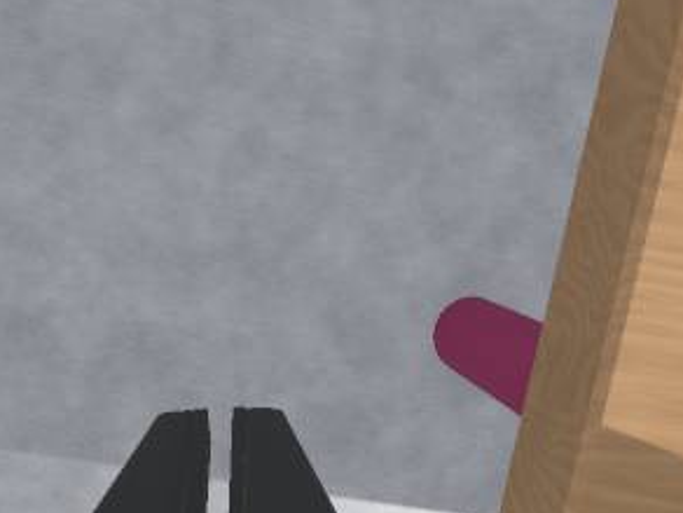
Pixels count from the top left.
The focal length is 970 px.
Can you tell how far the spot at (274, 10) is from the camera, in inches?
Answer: 41.1 inches
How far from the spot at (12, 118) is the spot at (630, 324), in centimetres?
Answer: 93.0 centimetres
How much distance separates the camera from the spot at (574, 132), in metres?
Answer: 1.128 metres
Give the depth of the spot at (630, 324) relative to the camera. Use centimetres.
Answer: 17.2 centimetres
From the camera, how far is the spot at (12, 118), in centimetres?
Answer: 100.1 centimetres
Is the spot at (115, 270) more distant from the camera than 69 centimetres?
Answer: yes
